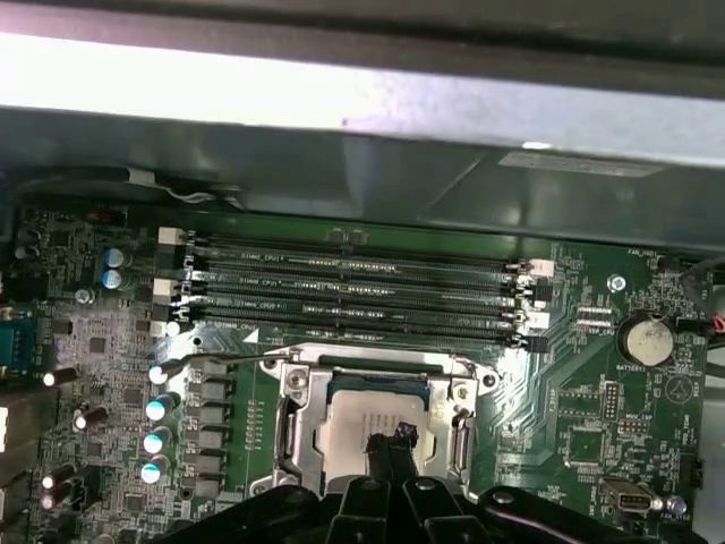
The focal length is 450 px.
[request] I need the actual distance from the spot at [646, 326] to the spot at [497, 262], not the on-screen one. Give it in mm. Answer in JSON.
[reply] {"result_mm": 69}
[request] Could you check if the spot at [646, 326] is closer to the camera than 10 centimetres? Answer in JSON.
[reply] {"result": false}
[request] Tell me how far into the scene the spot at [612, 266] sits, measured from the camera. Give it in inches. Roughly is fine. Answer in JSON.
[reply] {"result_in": 8}
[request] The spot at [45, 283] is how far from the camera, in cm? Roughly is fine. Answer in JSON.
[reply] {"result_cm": 19}
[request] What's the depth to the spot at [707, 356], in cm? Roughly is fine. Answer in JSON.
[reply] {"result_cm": 21}
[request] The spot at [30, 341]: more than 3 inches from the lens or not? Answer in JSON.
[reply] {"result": true}
